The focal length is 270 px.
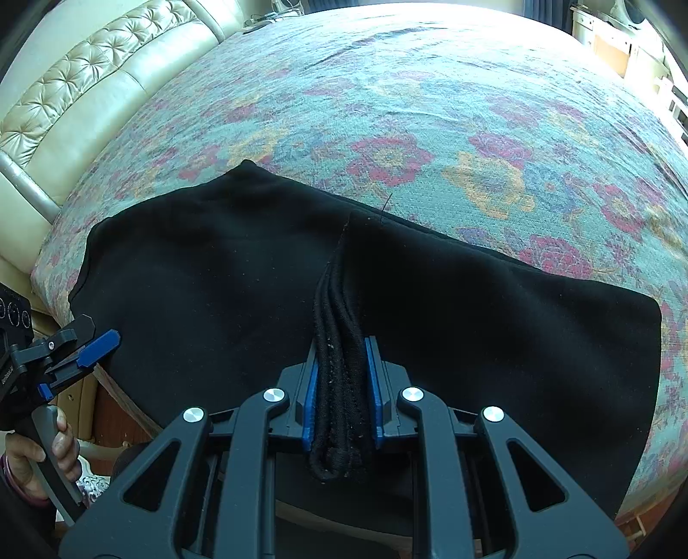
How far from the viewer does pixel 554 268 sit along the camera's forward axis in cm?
15.2

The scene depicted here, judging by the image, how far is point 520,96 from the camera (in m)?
0.247

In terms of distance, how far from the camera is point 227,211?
8.36 inches

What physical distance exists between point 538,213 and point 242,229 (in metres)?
0.247

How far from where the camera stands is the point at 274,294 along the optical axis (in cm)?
17.3

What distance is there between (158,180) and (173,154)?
2.66 inches

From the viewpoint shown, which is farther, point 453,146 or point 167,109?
point 167,109

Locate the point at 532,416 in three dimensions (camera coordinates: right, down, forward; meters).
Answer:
(0.106, 0.078, 0.105)

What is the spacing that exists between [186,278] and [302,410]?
0.581ft

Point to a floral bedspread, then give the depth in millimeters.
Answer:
(430, 108), 256 millimeters

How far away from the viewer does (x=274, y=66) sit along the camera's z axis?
1.459 feet

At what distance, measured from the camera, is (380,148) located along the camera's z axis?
23.5cm

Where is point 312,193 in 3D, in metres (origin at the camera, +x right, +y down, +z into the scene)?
(-0.025, -0.067, 0.201)

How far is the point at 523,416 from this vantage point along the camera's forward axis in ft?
0.351

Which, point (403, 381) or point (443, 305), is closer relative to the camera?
point (403, 381)

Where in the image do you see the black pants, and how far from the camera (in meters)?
[215,280], 0.188 meters

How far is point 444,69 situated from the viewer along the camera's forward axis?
0.305 meters

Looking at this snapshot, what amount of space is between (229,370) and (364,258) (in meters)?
0.117

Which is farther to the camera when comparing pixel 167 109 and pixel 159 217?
pixel 167 109
